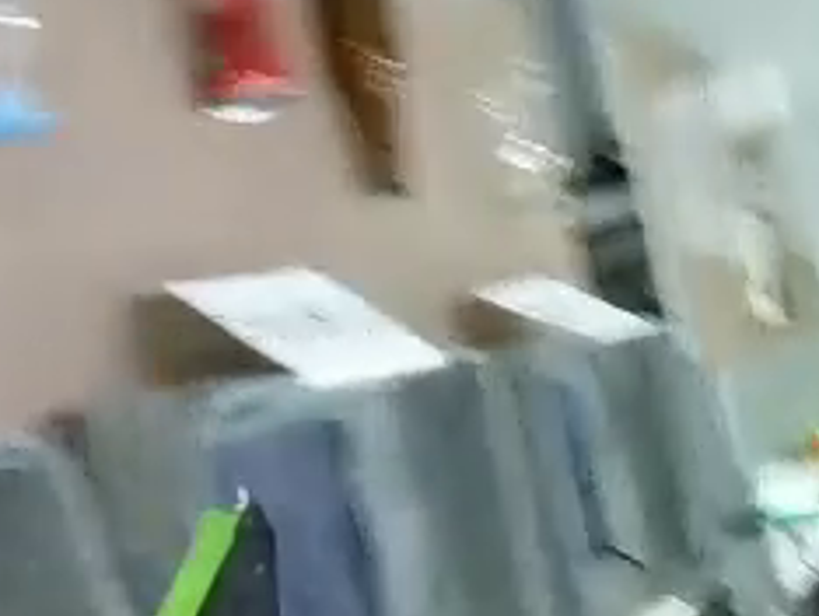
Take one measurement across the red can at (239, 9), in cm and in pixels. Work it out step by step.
Actual size ≈ 5.3 cm
Endpoints: (187, 20), (273, 2)
Apparent size = √((273 − 187)² + (20 − 2)²) = 88 px
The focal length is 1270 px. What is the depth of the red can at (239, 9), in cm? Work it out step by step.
Depth = focal length × actual size / apparent size = 1270 × 5.3 / 88 = 76.5 cm
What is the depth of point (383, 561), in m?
0.765
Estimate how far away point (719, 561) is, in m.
1.055
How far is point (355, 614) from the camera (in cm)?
73.7
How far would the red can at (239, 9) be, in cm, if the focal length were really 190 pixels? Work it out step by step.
Depth = focal length × actual size / apparent size = 190 × 5.3 / 88 = 11.4 cm
